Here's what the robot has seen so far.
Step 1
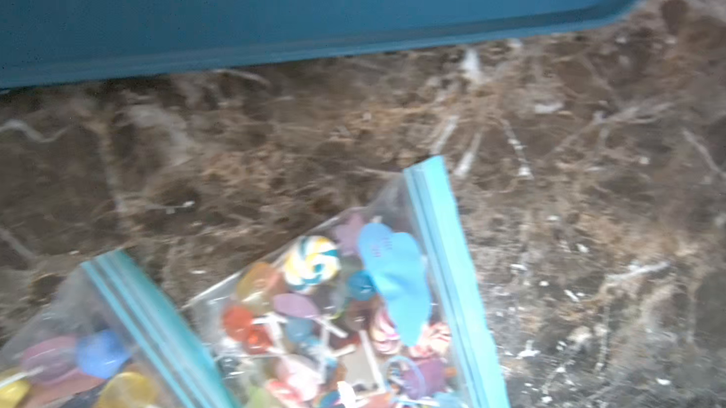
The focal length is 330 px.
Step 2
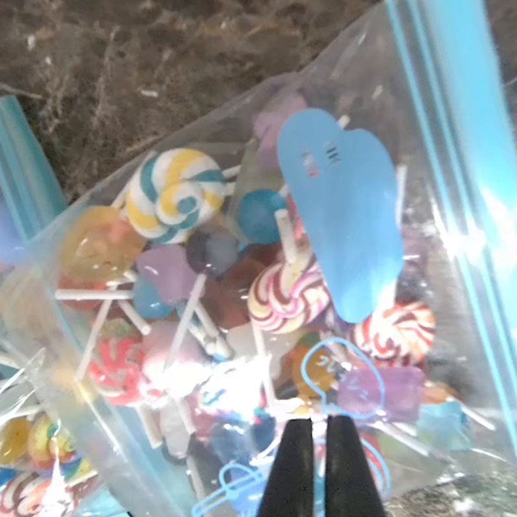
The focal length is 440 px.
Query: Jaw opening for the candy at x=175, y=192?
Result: ~1.1 in.
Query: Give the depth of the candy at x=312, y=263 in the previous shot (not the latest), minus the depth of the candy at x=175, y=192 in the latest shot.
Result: 1.7 in.
